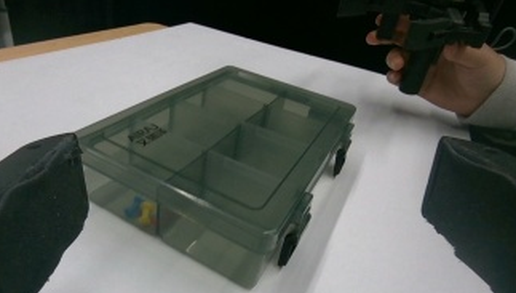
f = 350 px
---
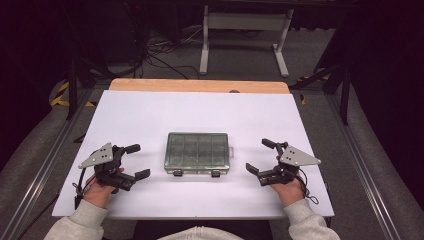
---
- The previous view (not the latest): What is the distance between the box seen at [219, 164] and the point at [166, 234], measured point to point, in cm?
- roughly 5.2 cm
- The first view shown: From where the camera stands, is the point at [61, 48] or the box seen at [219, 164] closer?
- the box seen at [219, 164]
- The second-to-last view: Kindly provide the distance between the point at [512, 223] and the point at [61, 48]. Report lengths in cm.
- roughly 56.0 cm
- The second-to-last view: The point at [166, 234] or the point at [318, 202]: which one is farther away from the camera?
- the point at [318, 202]
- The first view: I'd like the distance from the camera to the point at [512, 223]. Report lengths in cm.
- roughly 6.9 cm
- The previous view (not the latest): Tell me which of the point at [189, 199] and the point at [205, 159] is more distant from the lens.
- the point at [205, 159]
